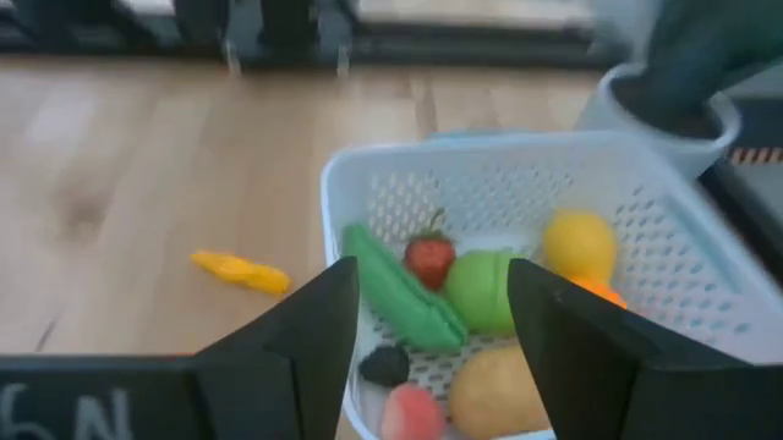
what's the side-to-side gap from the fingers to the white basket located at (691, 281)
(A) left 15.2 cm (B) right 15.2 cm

B

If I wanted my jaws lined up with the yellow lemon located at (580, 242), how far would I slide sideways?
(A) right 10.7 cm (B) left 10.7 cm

A

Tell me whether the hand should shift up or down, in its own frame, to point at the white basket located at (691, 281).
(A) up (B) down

B

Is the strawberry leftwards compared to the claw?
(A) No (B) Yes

A

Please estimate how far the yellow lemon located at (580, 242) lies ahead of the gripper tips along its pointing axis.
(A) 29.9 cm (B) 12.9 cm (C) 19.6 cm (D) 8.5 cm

B

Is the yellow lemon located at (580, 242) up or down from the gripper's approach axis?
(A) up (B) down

B

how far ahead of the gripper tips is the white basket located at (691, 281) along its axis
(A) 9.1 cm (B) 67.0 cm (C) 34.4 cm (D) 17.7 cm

A

